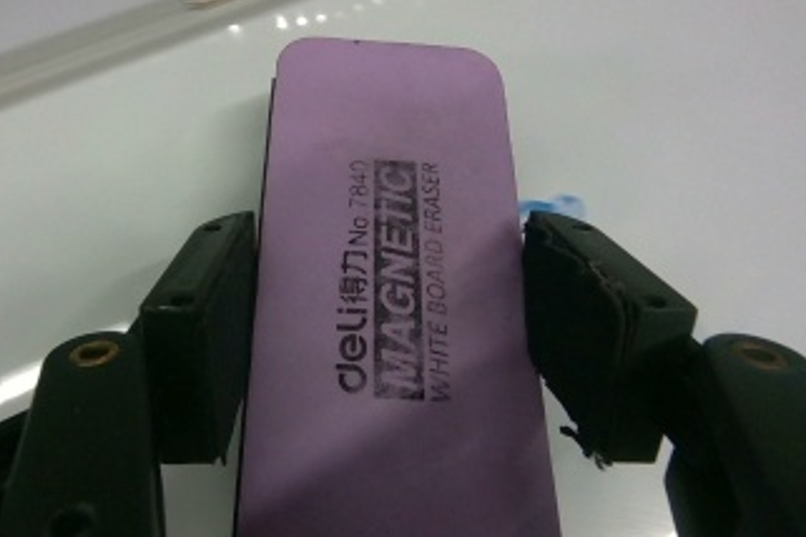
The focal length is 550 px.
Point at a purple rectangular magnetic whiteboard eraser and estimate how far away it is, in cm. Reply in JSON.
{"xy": [395, 450], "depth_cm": 7.7}
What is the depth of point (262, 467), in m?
0.07
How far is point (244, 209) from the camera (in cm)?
13.6
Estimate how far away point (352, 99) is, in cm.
10.3
